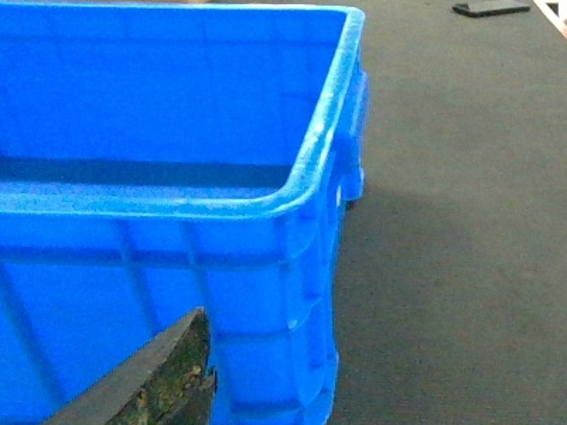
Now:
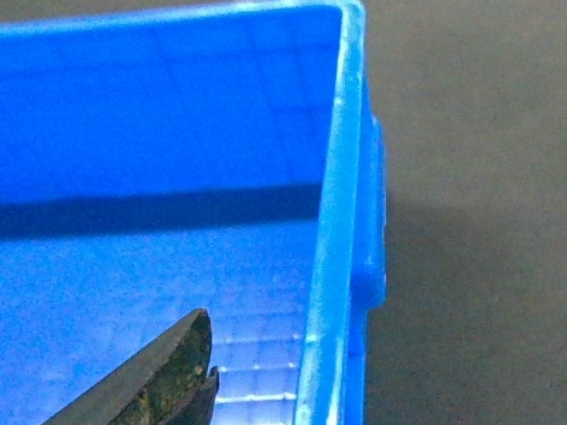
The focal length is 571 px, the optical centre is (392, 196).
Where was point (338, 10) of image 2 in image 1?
[345, 15]
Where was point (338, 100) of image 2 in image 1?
[338, 52]
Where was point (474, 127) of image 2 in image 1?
[442, 148]
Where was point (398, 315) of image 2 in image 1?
[363, 255]
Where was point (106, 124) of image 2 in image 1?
[145, 91]
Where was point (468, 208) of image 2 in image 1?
[430, 195]
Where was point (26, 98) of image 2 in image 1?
[87, 60]
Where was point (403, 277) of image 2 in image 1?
[371, 233]
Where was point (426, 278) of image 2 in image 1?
[390, 235]
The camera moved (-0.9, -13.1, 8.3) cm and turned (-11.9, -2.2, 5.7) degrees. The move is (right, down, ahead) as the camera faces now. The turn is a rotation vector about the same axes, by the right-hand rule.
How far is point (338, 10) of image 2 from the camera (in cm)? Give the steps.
Match in image 1: (345, 15)
Lens distortion: small
With the camera's turn undone = (345, 15) rotated by (11.9, 2.2, -5.7) degrees = (338, -121)
Parallax in y = -121 - 10 = -131 px
Pixels from centre = -121 - 196 = -317 px
Depth = (focal length * move down - pixels from centre * move ahead) / parallax = (571 * (-13.1) - (-317) * 8.3) / (-131) = (-7480.1 - (-2631.1)) / (-131) = -4849 / (-131) = 37.0 cm
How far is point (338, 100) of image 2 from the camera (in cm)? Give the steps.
Match in image 1: (338, 52)
Lens distortion: small
With the camera's turn undone = (338, 52) rotated by (11.9, 2.2, -5.7) degrees = (335, -77)
Parallax in y = -77 - 100 = -177 px
Pixels from centre = -77 - 196 = -273 px
Depth = (focal length * move down - pixels from centre * move ahead) / parallax = (571 * (-13.1) - (-273) * 8.3) / (-177) = (-7480.1 - (-2265.9)) / (-177) = -5214.2 / (-177) = 29.5 cm
